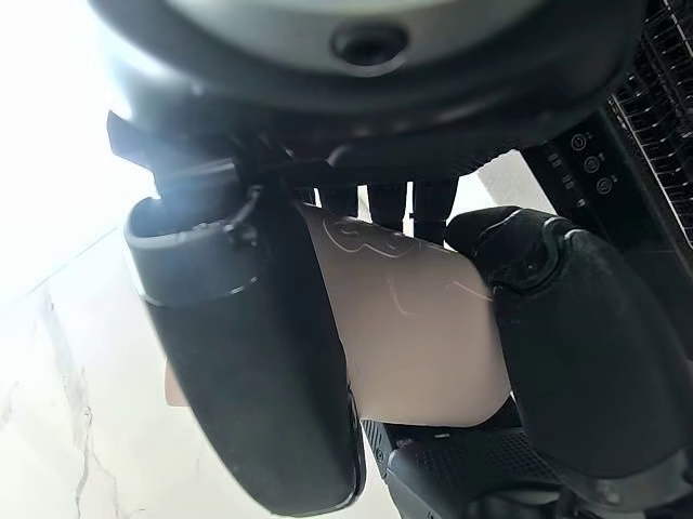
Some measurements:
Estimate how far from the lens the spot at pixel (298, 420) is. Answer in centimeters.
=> 7.7 cm
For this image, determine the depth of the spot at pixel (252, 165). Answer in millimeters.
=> 63 mm
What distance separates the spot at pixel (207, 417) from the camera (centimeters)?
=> 7.4 cm
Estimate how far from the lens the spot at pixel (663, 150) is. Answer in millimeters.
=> 328 mm
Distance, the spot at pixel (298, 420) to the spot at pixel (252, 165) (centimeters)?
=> 5.7 cm
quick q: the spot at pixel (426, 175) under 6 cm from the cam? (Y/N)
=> N
